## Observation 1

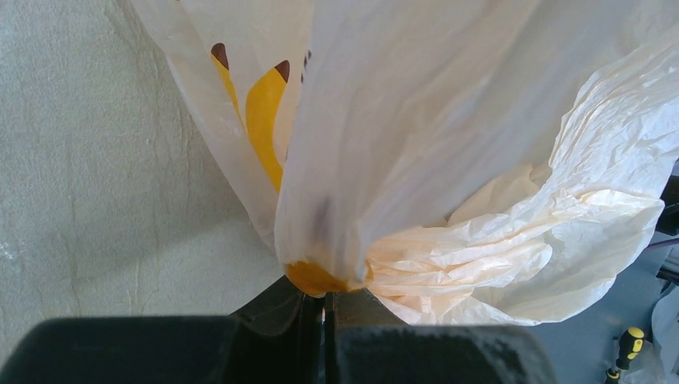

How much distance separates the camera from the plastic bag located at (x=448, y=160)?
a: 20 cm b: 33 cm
a
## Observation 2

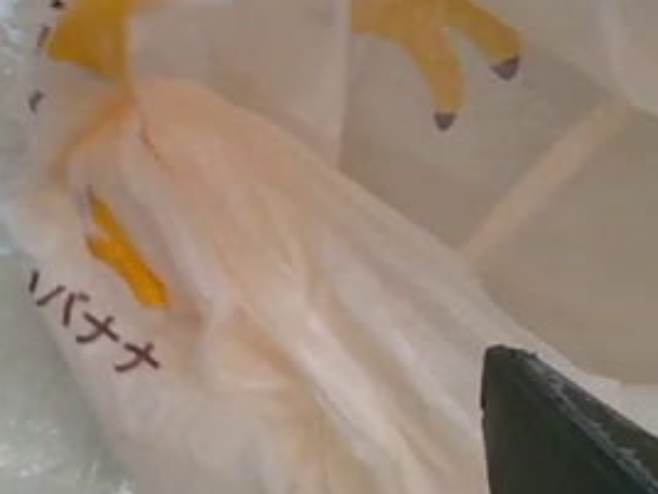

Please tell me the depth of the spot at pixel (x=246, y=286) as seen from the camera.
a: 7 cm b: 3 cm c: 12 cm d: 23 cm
d
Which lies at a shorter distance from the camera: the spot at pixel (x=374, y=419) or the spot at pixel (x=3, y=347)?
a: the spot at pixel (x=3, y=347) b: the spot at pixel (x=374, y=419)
b
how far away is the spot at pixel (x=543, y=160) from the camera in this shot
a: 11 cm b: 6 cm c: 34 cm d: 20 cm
c
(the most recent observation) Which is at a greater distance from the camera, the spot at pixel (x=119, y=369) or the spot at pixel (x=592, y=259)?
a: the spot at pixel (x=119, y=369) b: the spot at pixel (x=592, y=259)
b
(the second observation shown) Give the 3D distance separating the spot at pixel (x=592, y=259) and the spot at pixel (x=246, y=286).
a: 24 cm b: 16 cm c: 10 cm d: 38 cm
b
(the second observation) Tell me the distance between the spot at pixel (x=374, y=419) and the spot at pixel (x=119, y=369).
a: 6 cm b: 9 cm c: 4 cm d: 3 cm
a
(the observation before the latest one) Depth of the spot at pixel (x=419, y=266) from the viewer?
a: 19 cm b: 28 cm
a
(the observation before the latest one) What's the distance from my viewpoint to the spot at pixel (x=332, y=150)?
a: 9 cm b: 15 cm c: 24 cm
b
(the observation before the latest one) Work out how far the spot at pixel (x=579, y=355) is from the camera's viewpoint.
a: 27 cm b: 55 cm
b
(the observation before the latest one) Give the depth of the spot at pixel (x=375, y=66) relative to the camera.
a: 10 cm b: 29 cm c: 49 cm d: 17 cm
d
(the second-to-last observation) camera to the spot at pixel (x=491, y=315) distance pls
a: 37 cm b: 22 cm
b
